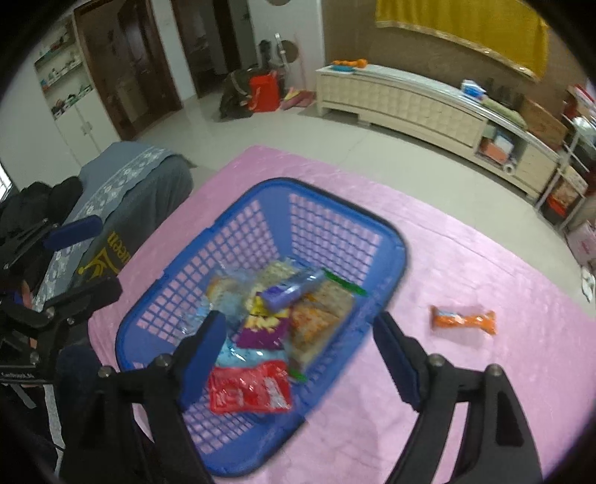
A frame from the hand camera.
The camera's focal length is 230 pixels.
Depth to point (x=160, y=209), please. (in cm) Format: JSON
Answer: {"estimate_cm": 61}
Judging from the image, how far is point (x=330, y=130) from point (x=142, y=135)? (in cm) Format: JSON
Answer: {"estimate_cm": 211}
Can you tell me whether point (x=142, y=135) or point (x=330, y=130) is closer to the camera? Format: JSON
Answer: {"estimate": "point (x=330, y=130)"}
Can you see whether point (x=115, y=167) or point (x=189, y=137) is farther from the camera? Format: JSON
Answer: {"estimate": "point (x=189, y=137)"}
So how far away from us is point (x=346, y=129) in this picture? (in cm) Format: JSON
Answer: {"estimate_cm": 134}
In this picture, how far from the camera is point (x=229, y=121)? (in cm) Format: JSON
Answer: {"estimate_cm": 161}
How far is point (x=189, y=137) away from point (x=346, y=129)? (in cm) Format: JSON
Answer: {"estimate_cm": 125}
